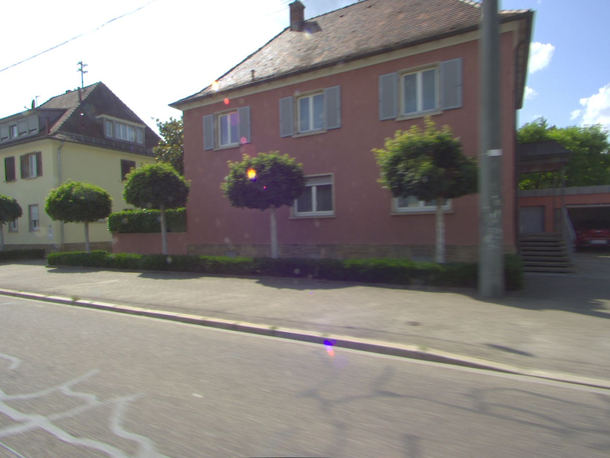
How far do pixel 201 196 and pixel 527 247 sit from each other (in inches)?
499

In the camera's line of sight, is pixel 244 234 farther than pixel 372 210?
Yes

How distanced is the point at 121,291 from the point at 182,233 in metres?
7.77

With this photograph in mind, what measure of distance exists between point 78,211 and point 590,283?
1740cm

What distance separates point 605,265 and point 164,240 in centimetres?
1575

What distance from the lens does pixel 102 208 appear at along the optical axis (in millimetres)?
15667

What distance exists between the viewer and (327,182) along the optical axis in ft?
44.4

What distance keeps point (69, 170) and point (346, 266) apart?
20363 millimetres

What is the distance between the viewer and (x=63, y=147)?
21.8 m

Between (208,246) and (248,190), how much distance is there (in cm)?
612

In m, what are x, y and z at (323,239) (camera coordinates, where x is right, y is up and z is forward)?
(0.63, -0.37, 13.46)

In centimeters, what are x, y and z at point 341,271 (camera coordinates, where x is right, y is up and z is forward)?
(91, -103, 944)

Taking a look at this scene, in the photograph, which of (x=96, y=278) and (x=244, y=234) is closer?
(x=96, y=278)

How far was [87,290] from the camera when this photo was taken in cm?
922

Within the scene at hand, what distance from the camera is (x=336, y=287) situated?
29.8ft

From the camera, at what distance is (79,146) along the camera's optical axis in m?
22.6

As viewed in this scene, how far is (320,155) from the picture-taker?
13.4m

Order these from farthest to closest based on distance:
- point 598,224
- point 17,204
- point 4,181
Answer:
point 4,181, point 17,204, point 598,224

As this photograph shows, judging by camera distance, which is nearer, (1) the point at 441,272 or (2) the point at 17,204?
(1) the point at 441,272

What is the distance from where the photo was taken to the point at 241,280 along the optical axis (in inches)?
405

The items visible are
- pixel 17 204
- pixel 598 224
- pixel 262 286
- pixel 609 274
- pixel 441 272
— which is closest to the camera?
pixel 441 272

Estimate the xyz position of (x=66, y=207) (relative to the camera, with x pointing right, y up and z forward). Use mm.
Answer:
(-9898, 879, 15030)

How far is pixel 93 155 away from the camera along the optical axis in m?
23.5
